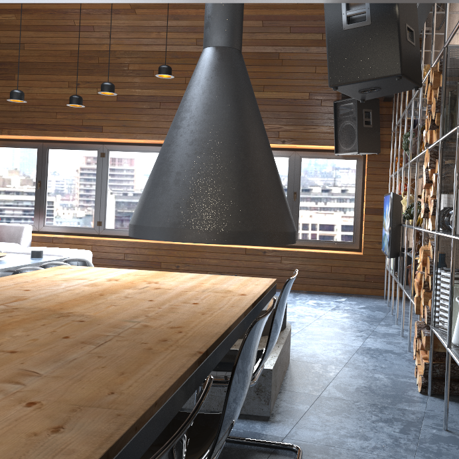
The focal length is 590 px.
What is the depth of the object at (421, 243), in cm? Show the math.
Edge pixels: (418, 230), (418, 254)
True size ~ 20.7 cm
Size in the image = 254 - 230 = 24 px
Depth = focal length * true size / size in the image = 590 * 20.7 / 24 = 508.9 cm
